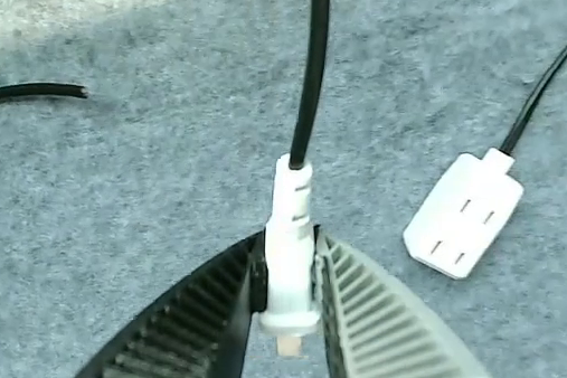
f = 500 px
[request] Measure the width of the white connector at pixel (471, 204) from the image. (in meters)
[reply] Just about 0.033 m.
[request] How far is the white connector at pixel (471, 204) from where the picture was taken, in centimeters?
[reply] The depth is 21.0 cm.
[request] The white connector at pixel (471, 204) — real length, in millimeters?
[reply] Probably 57 mm.
